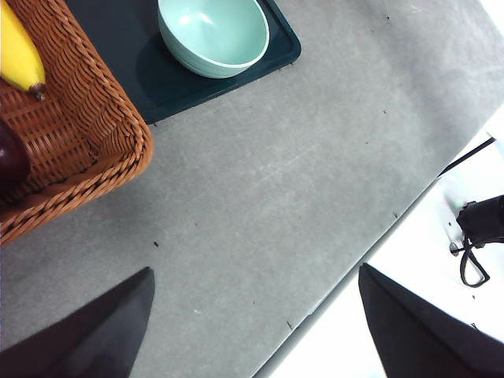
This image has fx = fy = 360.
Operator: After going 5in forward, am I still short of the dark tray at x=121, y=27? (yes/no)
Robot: Yes
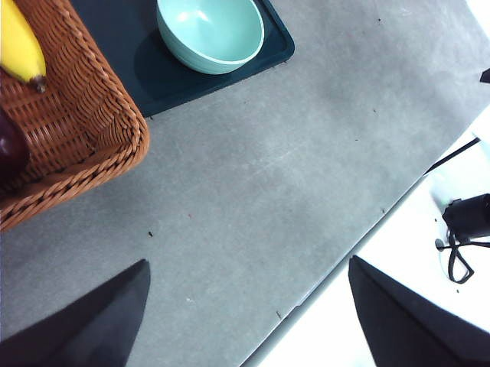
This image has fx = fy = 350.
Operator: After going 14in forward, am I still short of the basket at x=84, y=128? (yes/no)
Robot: No
